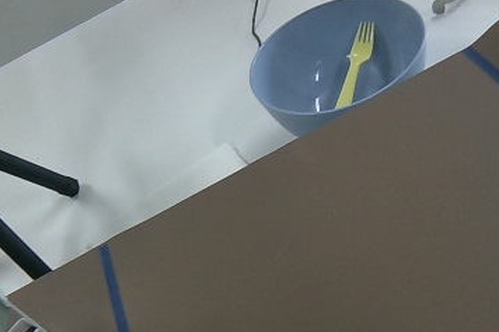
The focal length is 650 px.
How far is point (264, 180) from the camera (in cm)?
60.3
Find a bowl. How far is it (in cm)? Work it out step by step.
Location: (299, 67)
Edge pixels: (259, 100), (415, 11)
Apparent size = √((415 - 259)² + (100 - 11)²) = 180 px
True size ≈ 19.2 cm
Depth = focal length · true size / apparent size = 650 · 19.2 / 180 = 69.3 cm
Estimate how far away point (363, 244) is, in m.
0.52
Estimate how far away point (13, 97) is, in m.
1.06
